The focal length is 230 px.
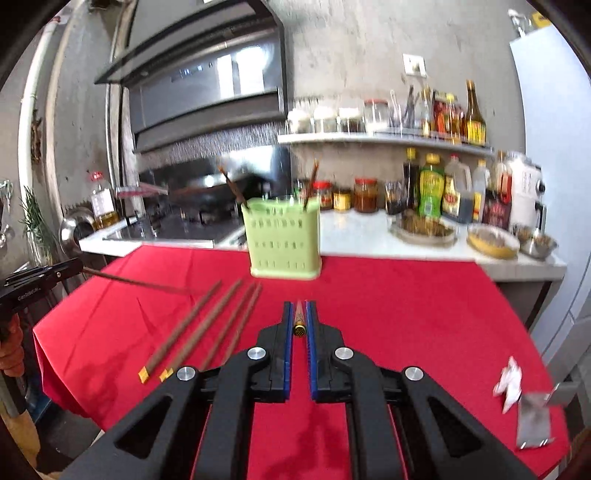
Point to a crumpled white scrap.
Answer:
(510, 384)

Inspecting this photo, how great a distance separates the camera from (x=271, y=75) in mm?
671

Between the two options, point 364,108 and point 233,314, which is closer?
point 233,314

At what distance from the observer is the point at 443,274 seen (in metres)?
0.399

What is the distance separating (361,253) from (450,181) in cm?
51.5

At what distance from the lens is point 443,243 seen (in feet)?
1.732

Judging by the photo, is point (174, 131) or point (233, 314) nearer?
point (233, 314)

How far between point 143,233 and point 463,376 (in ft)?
3.310

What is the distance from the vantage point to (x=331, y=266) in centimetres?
46.5

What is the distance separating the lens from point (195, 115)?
819mm

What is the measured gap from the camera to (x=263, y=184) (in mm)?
930

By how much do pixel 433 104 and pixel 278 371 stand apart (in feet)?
2.988

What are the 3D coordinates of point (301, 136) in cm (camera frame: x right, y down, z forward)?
(1.2, -39.0, 69.2)

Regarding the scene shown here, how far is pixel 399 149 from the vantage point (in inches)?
29.25

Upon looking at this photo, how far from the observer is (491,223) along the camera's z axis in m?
0.552

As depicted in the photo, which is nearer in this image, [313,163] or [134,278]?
[134,278]

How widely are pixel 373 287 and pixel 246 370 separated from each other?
1.164 feet

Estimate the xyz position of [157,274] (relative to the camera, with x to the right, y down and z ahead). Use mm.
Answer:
(-338, 52, 469)
